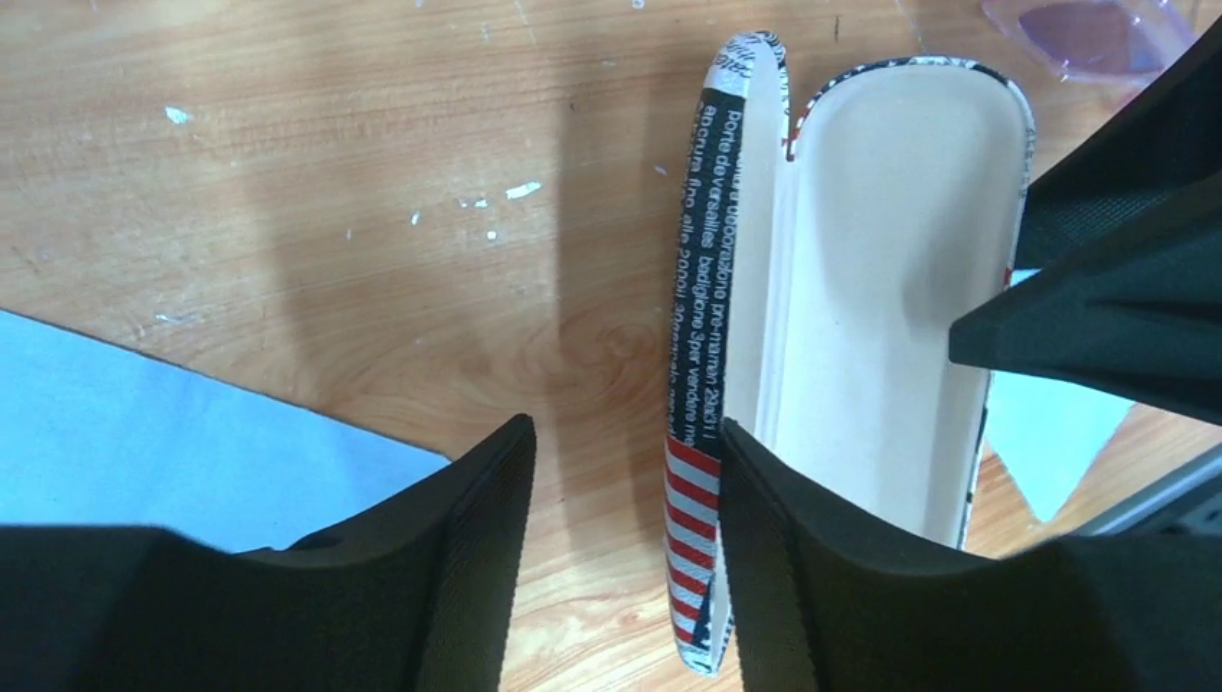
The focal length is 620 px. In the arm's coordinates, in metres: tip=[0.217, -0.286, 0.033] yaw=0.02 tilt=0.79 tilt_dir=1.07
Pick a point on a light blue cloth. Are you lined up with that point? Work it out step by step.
Light blue cloth: pixel (137, 443)
Going straight down, the gripper lands at: (577, 400)
Error right in the image ~ -0.100 m
Error up in the image ~ 0.002 m
Image right, in the arm's axes = (cos(yaw), sin(yaw)) = (cos(0.02), sin(0.02)) = (1.000, 0.020)
Image up, in the arm's axes = (-sin(yaw), cos(yaw)) = (-0.020, 1.000)
Move = error right * image right + error up * image up = -0.100 * (1.000, 0.020) + 0.002 * (-0.020, 1.000) = (-0.100, 0.000) m
New position = tip + move = (0.217, -0.286) + (-0.100, 0.000) = (0.117, -0.286) m
Distance to move = sqrt((-0.100)**2 + 0.000**2) = 0.100 m
Lined up (within 0.02 m)? 0.100 >= 0.02, so no
